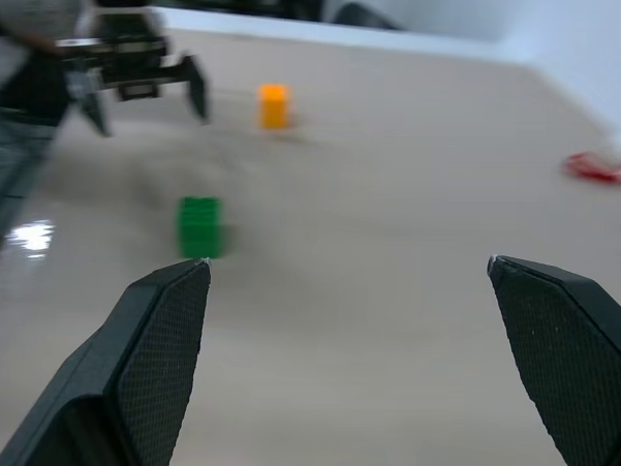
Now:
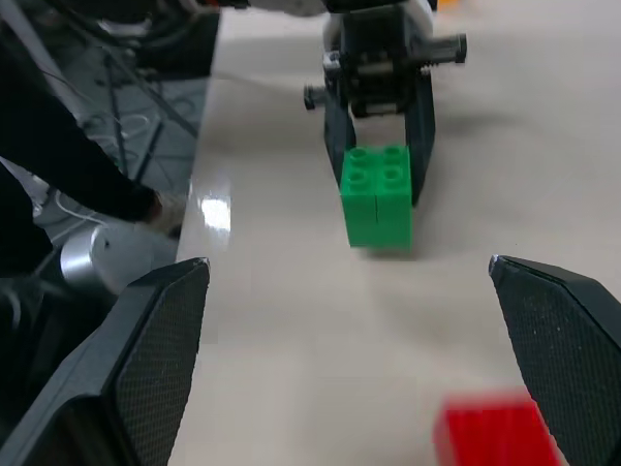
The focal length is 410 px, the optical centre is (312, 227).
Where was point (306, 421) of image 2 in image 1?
out of view
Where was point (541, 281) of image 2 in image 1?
on the gripper
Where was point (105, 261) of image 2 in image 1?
out of view
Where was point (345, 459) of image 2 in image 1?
out of view
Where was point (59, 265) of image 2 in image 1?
out of view
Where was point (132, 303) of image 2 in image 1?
on the gripper
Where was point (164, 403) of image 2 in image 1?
on the gripper
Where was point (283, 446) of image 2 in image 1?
out of view
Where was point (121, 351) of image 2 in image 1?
on the gripper
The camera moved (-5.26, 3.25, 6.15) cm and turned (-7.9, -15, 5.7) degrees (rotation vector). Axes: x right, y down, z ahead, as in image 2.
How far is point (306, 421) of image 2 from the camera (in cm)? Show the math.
In image 1: out of view, so can't triangulate
Estimated depth ≈ 16.6 cm
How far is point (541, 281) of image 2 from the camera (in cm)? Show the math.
In image 1: it moves with the camera, so can't triangulate
Estimated depth ≈ 8.1 cm
